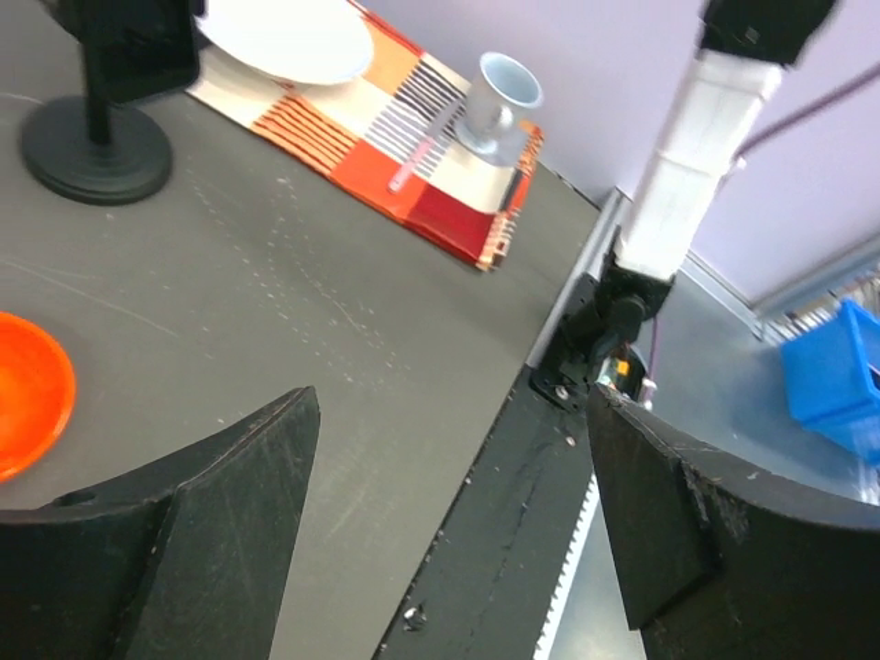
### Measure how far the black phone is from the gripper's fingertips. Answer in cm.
About 35.1 cm.

